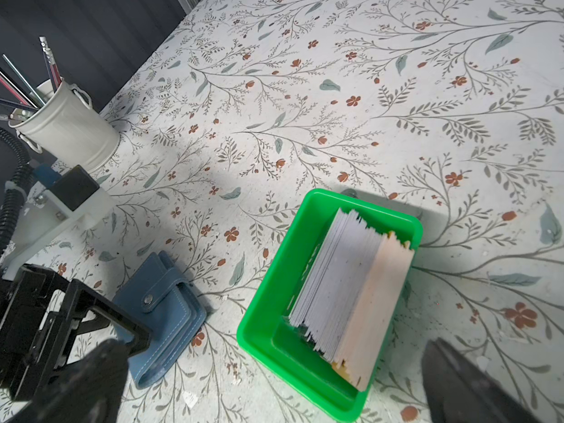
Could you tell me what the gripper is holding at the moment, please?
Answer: Nothing
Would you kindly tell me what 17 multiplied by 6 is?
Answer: 102
Is the point at (204, 418) nearer than 100mm to the camera or not? Reply YES or NO.
Answer: NO
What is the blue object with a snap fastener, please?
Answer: It appears to be a small blue wallet or pouch.
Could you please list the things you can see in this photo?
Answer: There is a green tray holding white and cream strips, a blue wallet, a white pot of pens or brushes, some black and white equipment, and a floral-patterned surface.
